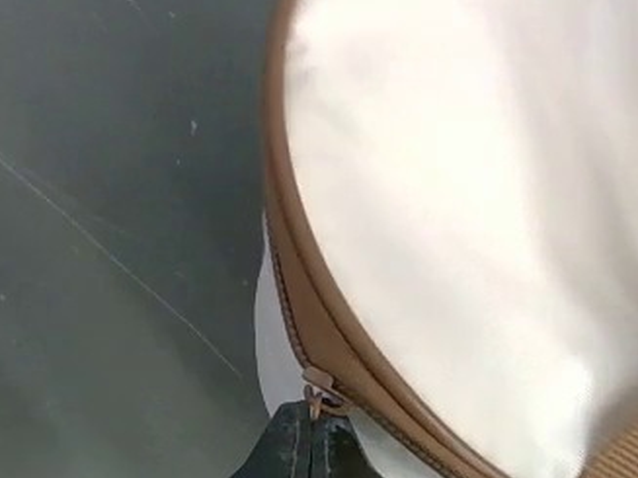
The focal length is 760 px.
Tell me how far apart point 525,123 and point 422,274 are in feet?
0.153

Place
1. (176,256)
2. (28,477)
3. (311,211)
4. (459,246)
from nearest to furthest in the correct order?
1. (311,211)
2. (459,246)
3. (28,477)
4. (176,256)

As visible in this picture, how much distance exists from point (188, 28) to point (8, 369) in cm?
18.1

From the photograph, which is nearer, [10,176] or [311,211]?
[311,211]

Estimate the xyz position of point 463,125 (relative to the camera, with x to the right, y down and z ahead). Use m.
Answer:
(0.030, -0.024, 0.166)

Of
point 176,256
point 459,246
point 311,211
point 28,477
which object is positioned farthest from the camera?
point 176,256

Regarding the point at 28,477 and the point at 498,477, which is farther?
the point at 28,477

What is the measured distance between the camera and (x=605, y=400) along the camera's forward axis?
0.169m

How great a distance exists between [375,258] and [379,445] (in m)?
0.035

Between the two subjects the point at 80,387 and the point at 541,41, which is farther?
the point at 80,387

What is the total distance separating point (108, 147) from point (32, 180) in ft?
0.122

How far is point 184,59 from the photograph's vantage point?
1.223 feet

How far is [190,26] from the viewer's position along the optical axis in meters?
0.377

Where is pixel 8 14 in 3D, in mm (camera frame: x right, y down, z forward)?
(-136, -98, 343)

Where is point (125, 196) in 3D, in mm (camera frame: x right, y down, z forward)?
(-88, -19, 348)

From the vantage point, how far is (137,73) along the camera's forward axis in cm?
36.2

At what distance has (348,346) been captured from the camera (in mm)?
137

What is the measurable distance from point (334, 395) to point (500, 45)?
0.086 metres

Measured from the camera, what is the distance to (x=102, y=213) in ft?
1.123

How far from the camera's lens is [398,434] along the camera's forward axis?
0.137 m

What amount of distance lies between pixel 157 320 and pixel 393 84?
0.711ft

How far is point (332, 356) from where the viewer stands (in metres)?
0.136

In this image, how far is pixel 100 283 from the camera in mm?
336
